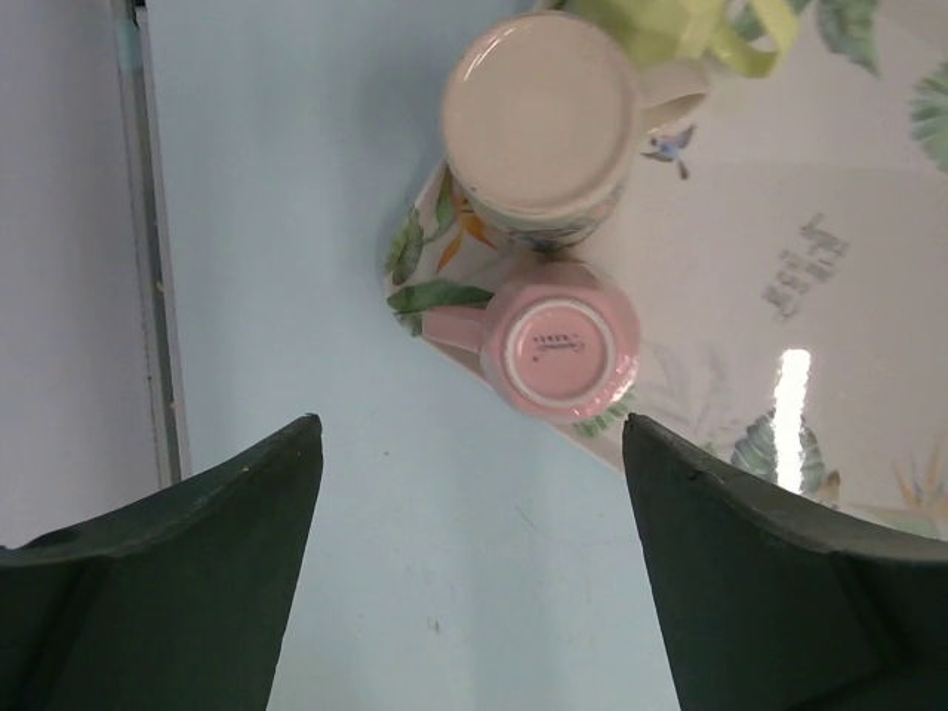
Operator: The floral tray at [775, 237]: which way does the pink mug at [557, 336] have to move to get there, right or left?
1. right
2. left
Robot: 1
Operator: When the beige mug at [548, 110] is moved to the floral tray at [775, 237], does it go right or left in the photo?
1. right
2. left
Robot: 1
Operator: The beige mug at [548, 110] is the goal: which vertical direction on screen gets the pink mug at [557, 336] there?
1. down
2. up
Robot: 2
Operator: With respect to the camera, is the beige mug at [548, 110] moved farther or closer when it's brought to the floral tray at [775, 237]?
1. closer
2. farther
Robot: 2
Operator: On screen, must the floral tray at [775, 237] move down or up to reach the beige mug at [548, 110]?
1. down
2. up
Robot: 2
